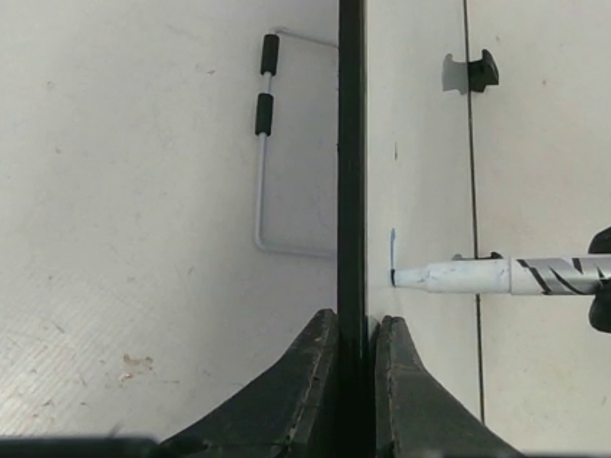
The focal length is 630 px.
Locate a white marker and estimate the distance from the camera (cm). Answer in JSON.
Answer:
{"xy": [496, 275], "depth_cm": 14.8}

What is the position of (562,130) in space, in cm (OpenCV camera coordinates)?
(21.2, -8.2, 49.6)

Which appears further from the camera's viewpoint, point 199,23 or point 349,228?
point 199,23

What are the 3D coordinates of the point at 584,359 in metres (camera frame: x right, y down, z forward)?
(0.212, 0.099, 0.448)

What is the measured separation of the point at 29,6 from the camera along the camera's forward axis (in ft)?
1.252

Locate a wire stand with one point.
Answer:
(264, 114)

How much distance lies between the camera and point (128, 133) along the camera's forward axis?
38.1cm

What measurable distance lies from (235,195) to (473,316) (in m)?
0.180

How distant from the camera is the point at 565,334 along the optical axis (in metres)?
0.447

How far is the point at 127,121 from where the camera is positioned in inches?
15.06

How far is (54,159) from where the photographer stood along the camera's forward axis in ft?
1.194

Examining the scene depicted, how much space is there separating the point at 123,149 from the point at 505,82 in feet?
0.965

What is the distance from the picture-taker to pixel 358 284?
0.129m

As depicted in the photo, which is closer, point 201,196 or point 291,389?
point 291,389

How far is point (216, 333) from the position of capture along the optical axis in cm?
36.8

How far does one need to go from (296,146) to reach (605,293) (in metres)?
0.294

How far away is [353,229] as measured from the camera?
0.436 ft

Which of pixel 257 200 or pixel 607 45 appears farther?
pixel 607 45

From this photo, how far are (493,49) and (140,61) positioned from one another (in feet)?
0.888
